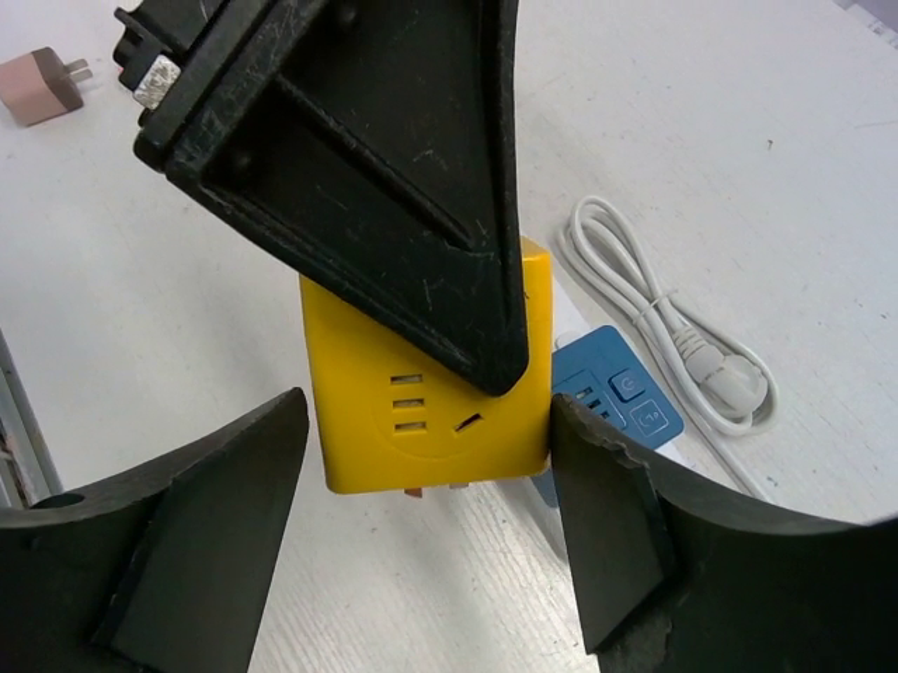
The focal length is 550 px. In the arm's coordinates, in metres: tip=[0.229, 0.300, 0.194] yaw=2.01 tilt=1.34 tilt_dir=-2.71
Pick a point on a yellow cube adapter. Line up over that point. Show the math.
Yellow cube adapter: pixel (403, 424)
Where the gripper would land: (426, 405)
Offset right in the picture ≈ -0.005 m
Offset up in the picture ≈ -0.009 m
Picture right, in the arm's axes = (cos(yaw), sin(yaw)) = (cos(2.01), sin(2.01)) = (-0.425, 0.905)
Picture up, in the arm's axes = (-sin(yaw), cos(yaw)) = (-0.905, -0.425)
Move = offset right × picture right + offset up × picture up = -0.005 × (-0.425, 0.905) + (-0.009) × (-0.905, -0.425) = (0.010, -0.001) m
New position = tip + move = (0.229, 0.300) + (0.010, -0.001) = (0.239, 0.299) m
Distance to move = √(0.010² + (-0.001)²) = 0.010 m
Already lined up (within 0.02 m)? 0.010 < 0.02, so yes
